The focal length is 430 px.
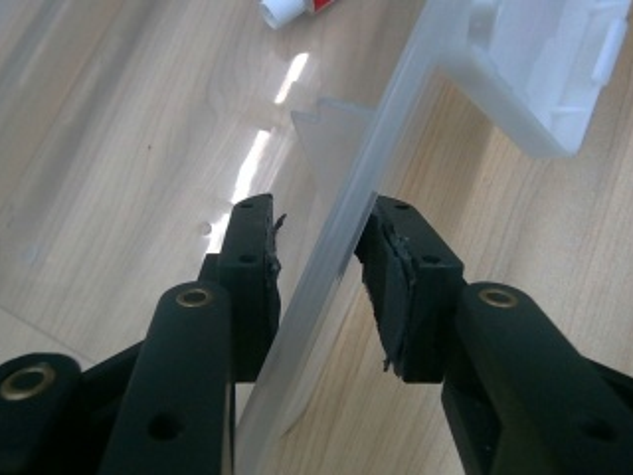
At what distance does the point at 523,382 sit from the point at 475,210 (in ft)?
0.418

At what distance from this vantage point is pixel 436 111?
188 mm

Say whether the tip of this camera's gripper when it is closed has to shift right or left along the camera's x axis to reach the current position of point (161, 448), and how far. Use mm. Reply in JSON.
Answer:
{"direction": "left", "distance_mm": 20}

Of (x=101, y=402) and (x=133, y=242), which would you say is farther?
(x=133, y=242)

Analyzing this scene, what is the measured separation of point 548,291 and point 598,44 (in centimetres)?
8.4

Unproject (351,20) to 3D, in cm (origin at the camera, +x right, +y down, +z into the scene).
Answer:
(1.6, -10.2, 20.4)

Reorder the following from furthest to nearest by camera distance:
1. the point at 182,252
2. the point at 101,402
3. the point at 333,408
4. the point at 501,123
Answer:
the point at 182,252, the point at 333,408, the point at 501,123, the point at 101,402

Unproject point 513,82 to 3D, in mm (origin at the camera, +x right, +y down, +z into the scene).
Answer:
(47, -37, 106)

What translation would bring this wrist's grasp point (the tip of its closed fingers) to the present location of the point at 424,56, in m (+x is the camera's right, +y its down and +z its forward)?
(0.021, -0.042, -0.016)

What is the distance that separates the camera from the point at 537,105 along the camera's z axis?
0.111 meters

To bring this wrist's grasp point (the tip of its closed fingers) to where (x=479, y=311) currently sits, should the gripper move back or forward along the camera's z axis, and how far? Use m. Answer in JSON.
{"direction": "back", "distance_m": 0.042}

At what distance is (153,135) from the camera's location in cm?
20.0

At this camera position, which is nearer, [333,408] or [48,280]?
[333,408]

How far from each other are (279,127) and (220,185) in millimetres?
37

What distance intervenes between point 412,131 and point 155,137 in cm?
11.8

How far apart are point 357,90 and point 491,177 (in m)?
0.069

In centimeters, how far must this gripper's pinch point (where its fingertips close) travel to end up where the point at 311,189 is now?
7.6

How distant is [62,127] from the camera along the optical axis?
20.8 centimetres

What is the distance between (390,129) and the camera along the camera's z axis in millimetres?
86

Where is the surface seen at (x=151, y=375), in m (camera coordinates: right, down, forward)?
(-0.022, 0.018, 0.056)

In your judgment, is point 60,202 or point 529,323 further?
point 60,202

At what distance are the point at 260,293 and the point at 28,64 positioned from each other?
0.229 metres

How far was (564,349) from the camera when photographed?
63 mm

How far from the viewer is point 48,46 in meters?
0.222

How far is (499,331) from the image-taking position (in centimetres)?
6.6

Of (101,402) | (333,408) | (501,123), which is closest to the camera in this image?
(101,402)

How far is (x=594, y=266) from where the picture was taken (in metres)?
0.163
